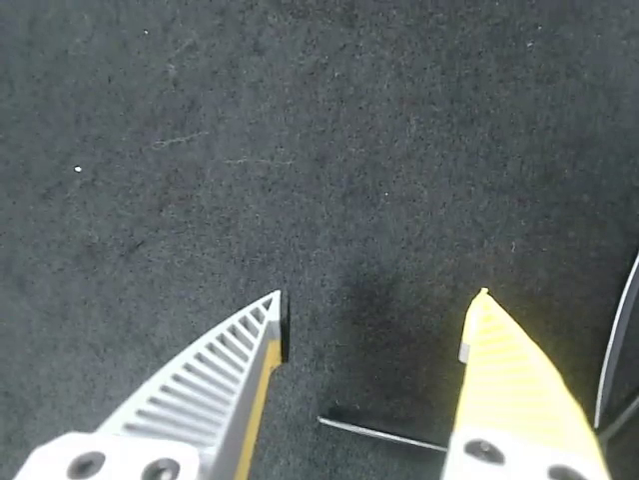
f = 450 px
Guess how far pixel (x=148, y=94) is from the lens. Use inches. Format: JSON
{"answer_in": 6.8}

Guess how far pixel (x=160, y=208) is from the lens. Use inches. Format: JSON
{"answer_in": 6.6}

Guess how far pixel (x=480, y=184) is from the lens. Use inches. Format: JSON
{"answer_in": 6.2}

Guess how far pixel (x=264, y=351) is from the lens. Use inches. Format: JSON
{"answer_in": 4.2}

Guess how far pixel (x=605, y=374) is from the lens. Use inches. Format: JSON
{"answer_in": 5.7}

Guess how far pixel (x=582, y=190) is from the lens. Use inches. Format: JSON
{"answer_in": 6.1}

